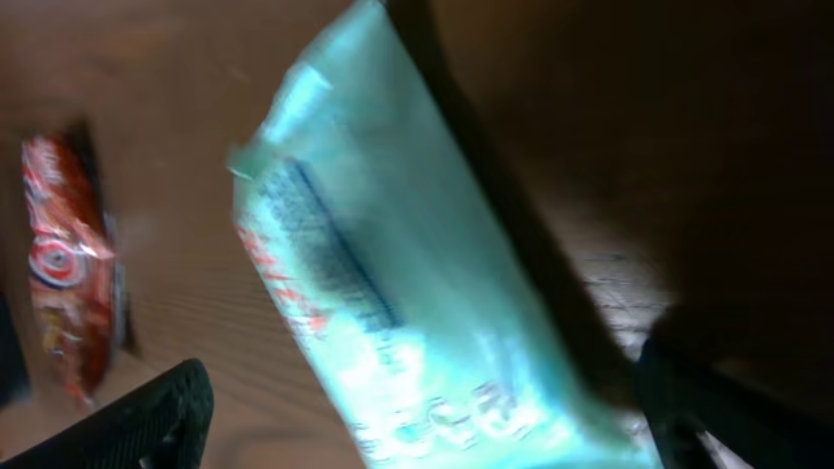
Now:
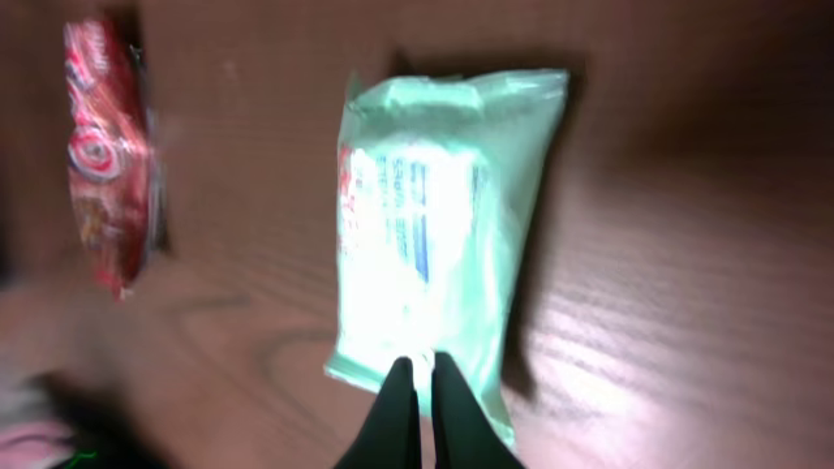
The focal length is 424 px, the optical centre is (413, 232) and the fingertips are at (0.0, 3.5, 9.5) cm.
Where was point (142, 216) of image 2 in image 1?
[105, 320]
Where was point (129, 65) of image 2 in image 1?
[83, 176]
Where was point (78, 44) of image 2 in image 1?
[32, 161]
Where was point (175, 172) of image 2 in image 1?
[134, 271]
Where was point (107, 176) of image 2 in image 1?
[68, 284]
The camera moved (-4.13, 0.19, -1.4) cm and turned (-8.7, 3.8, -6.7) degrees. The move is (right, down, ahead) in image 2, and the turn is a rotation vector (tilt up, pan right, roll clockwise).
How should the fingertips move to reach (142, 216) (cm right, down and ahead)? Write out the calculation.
Same point in image 1: (105, 320)
Lens distortion: small
With the camera's turn undone = (105, 320) rotated by (8.7, -3.8, 6.7) degrees = (60, 218)
Disparity in x = 60 − 142 = -82 px
Pixels from centre = 60 − 413 = -353 px
Depth = (focal length × move right − pixels from centre × move ahead) / disparity = (424 × (-4.13) − (-353) × (-1.4)) / (-82) = (-1751.12 − 494.2) / (-82) = -2245.32 / (-82) = 27.4 cm
Right of the camera ≈ -17.7 cm
Down from the camera ≈ -1.0 cm
From the fingertips = (right, down, depth) − fingertips = (-17.7, -1.0, 27.4) − (0.0, 3.5, 9.5) = (-17.7, -4.5, 17.9) cm
Between the fingers? no
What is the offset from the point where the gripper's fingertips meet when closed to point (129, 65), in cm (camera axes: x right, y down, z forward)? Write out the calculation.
Same point in image 1: (83, 176)
Lens distortion: small
With the camera's turn undone = (83, 176) rotated by (8.7, -3.8, 6.7) degrees = (34, 59)
Disparity in x = 34 − 129 = -95 px
Pixels from centre = 34 − 413 = -379 px
Depth = (focal length × move right − pixels from centre × move ahead) / disparity = (424 × (-4.13) − (-379) × (-1.4)) / (-95) = (-1751.12 − 530.6) / (-95) = -2281.72 / (-95) = 24.0 cm
Right of the camera ≈ -16.3 cm
Down from the camera ≈ -9.6 cm
From the fingertips = (right, down, depth) − fingertips = (-16.3, -9.6, 24.0) − (0.0, 3.5, 9.5) = (-16.3, -13.1, 14.5) cm
Between the fingers? no
